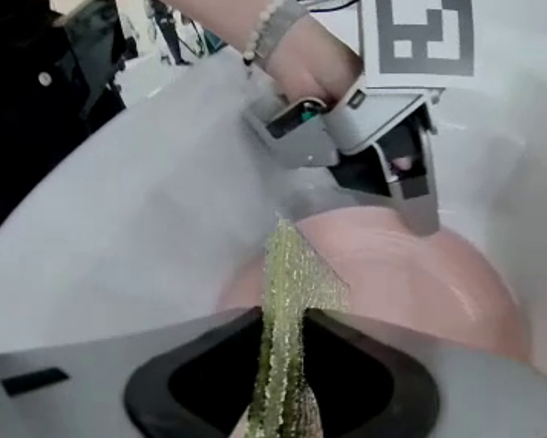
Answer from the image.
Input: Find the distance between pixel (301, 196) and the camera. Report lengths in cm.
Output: 24 cm
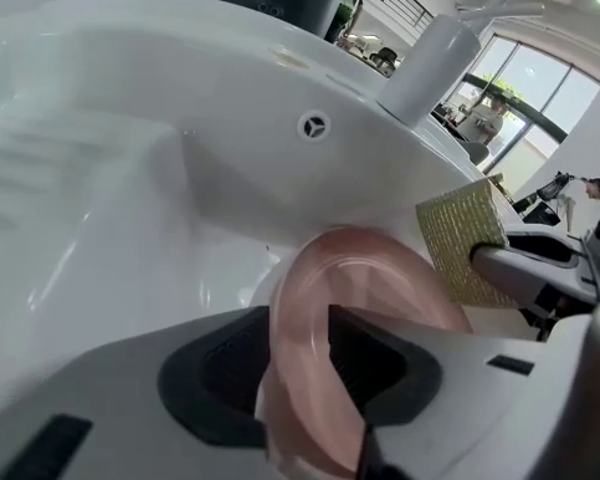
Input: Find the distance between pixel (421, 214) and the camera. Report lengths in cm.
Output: 15 cm
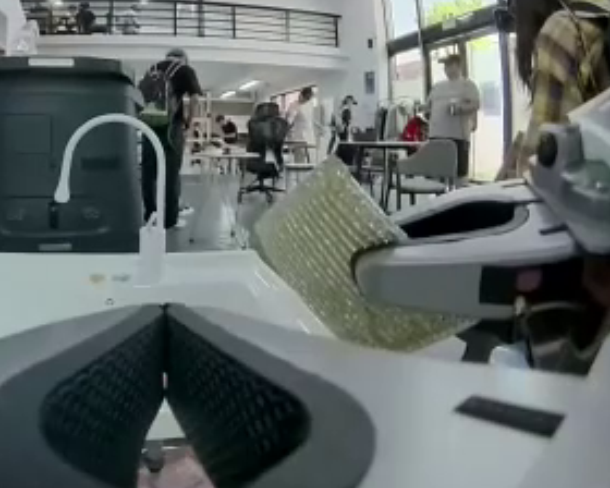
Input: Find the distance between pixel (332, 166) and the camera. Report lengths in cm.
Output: 17 cm
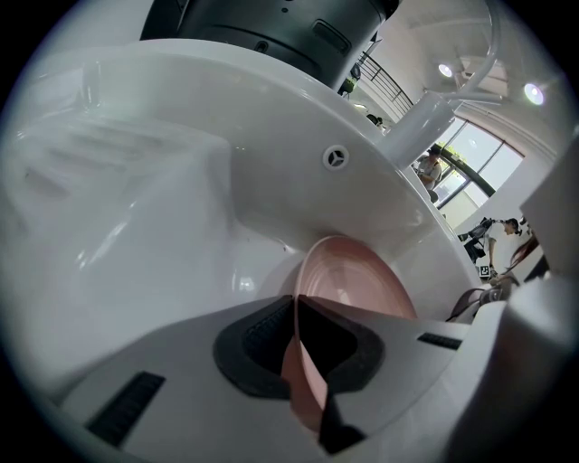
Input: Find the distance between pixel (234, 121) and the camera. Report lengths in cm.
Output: 9 cm
